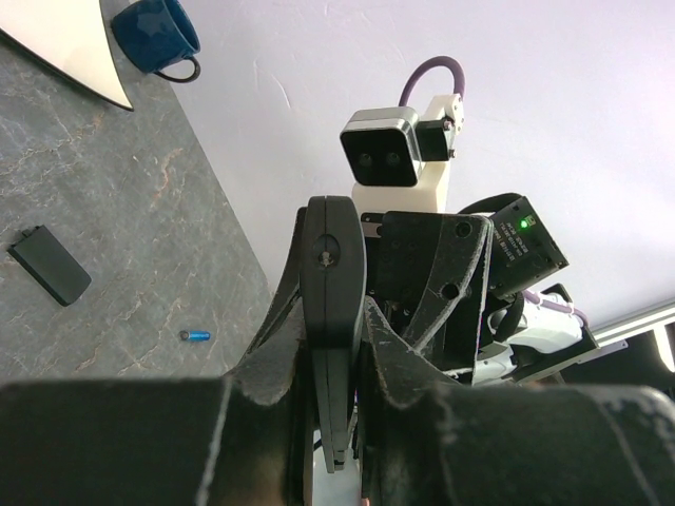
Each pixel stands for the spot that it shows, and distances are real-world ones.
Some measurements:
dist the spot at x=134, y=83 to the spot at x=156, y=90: 0.064 meters
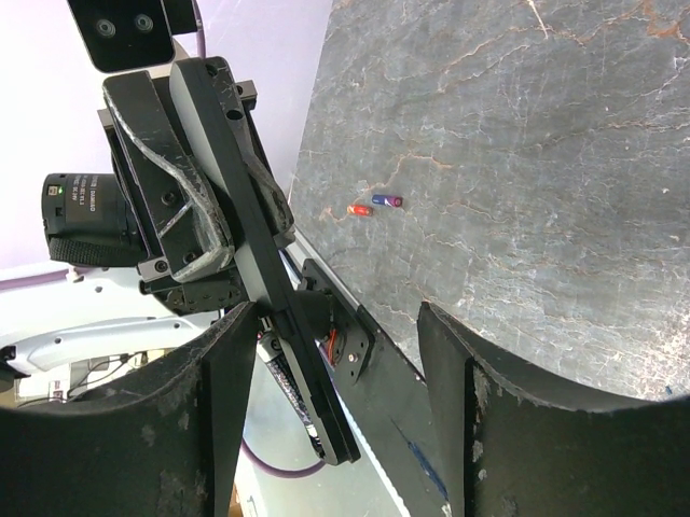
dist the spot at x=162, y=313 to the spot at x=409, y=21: 0.376 meters
